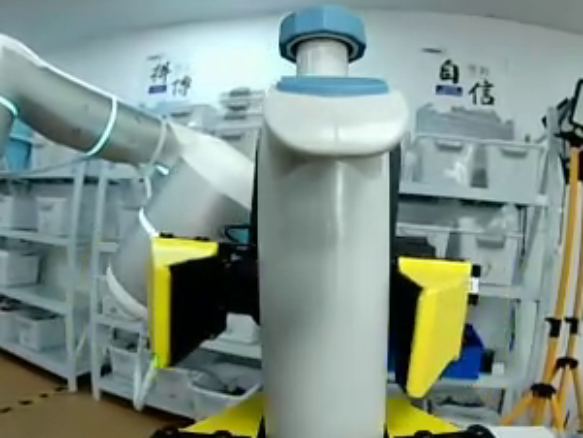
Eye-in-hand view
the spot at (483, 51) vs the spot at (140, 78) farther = spot at (140, 78)
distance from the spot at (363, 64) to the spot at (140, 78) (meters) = 1.65
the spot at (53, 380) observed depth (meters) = 2.25
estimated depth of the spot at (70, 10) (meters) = 2.53
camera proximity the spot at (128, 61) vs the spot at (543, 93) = spot at (543, 93)
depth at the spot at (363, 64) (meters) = 2.39
